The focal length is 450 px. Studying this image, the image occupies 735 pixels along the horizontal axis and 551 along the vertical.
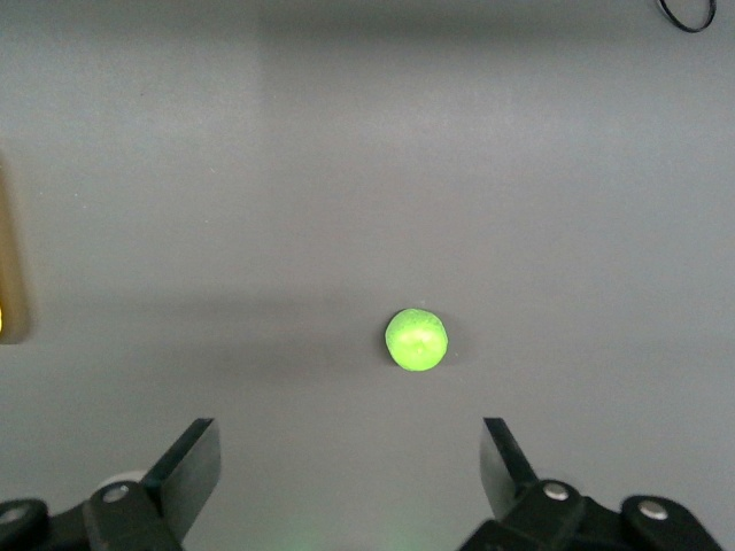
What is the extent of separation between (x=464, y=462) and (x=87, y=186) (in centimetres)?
62.1

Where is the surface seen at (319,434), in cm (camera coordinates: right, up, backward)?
(-7.1, -22.2, -62.5)

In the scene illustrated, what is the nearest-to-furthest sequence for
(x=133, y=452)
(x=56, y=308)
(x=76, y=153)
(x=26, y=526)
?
1. (x=26, y=526)
2. (x=76, y=153)
3. (x=56, y=308)
4. (x=133, y=452)

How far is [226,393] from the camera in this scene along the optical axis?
61.0 cm

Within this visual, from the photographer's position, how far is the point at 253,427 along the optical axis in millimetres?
622

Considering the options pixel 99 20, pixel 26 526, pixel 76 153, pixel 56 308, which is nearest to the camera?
pixel 26 526

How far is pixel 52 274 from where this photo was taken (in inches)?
22.45

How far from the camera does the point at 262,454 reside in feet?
2.07

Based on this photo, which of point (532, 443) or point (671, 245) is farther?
point (532, 443)

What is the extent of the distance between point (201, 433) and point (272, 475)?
562mm

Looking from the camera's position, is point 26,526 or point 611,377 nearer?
point 26,526

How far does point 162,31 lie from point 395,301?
421 millimetres

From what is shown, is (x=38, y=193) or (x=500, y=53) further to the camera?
(x=38, y=193)

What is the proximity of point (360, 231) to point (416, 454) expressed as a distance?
1.077 feet

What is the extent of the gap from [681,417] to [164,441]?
2.402 feet

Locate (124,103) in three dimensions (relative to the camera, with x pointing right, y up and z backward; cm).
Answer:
(-29.2, 20.6, -52.3)

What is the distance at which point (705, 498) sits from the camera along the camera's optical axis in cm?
65.2

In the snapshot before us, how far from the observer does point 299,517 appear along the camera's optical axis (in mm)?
657

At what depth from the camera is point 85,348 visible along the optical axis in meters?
0.59

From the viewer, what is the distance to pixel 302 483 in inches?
25.33

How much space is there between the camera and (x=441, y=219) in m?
0.56

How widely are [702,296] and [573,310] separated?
0.559 feet

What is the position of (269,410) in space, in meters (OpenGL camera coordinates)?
(-0.141, -0.185, -0.616)
